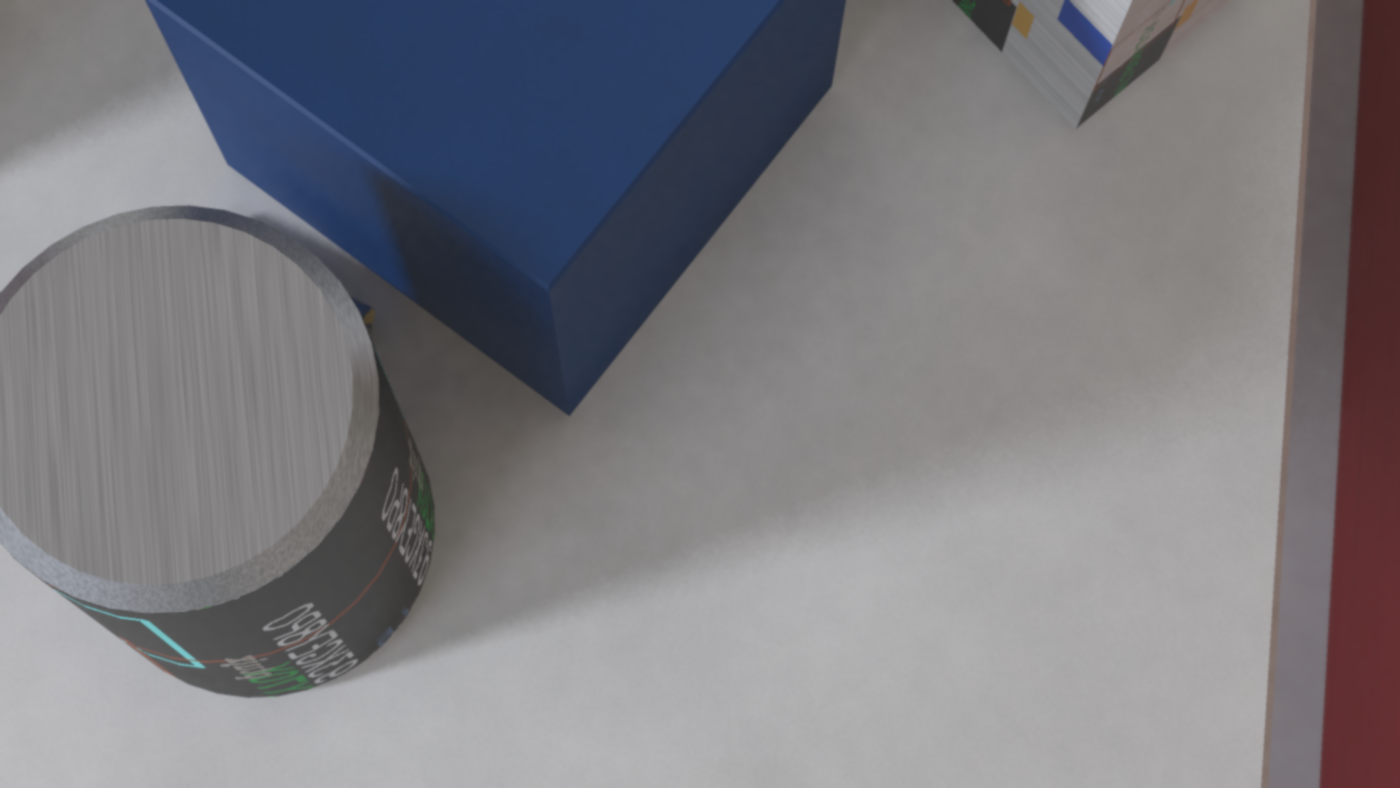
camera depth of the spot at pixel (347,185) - 18.7 inches
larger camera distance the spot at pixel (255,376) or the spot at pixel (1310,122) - the spot at pixel (1310,122)
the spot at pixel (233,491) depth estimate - 16.0 inches
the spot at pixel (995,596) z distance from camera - 20.3 inches
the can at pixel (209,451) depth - 16.1 inches
